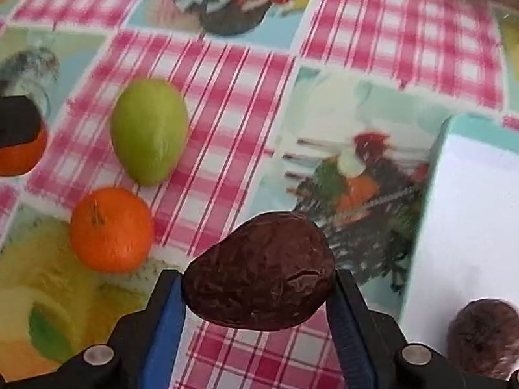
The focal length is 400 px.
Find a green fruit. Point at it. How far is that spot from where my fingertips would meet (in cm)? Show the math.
Where the fingertips would meet: pixel (255, 288), depth ≈ 12.9 cm
Green fruit: pixel (151, 120), depth ≈ 17.5 cm
Forward = object depth − fingertip depth = 17.5 − 12.9 = 4.6 cm
Right of the fingertips ≈ -4.7 cm
Down from the fingertips ≈ -6.3 cm
Straight-line distance = √(forward² + right² + down²) = √(4.6² + (-4.7)² + (-6.3)²) = 9.1 cm
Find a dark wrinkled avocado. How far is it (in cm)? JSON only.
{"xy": [266, 275], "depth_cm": 10.2}
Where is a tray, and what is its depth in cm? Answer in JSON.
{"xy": [505, 190], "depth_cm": 17.3}
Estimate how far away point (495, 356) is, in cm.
11.7
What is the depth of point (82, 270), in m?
0.179
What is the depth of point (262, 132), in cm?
20.4
